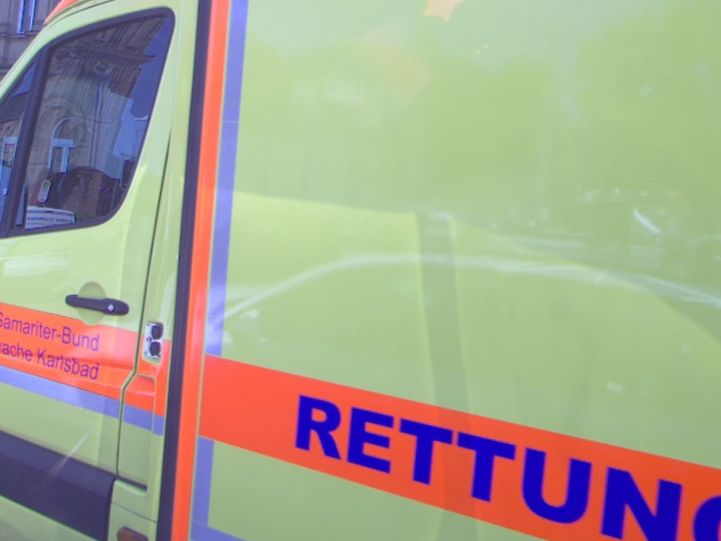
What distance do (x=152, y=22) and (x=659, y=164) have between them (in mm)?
1349

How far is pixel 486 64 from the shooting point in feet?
4.35

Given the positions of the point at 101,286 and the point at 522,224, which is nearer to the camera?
the point at 522,224

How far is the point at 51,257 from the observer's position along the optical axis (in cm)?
210

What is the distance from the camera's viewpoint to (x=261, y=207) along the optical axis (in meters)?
1.60

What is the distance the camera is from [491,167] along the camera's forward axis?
61.5 inches

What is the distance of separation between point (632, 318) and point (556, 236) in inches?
6.6

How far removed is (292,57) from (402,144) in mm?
387

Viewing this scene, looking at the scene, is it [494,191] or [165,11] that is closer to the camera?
[494,191]

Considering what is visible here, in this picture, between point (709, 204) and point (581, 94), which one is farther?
point (581, 94)

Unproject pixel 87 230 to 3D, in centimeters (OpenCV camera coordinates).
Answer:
(-82, -11, 205)

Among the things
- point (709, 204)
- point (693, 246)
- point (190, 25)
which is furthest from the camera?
point (190, 25)

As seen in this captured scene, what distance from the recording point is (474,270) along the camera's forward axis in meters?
1.58

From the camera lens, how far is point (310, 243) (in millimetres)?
1713

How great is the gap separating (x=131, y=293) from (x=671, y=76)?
140cm

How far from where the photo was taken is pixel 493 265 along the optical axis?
4.29 ft

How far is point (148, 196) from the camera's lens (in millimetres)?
1997

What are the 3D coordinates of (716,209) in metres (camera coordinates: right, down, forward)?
(0.52, -0.09, 1.19)

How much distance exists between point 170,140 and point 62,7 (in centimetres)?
68

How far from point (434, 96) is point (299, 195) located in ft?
1.58

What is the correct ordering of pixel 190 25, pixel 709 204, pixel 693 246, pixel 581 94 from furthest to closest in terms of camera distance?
pixel 190 25 → pixel 581 94 → pixel 693 246 → pixel 709 204

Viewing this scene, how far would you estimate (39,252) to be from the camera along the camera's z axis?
2133 millimetres

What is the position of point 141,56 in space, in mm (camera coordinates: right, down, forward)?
(-594, -561, 1867)
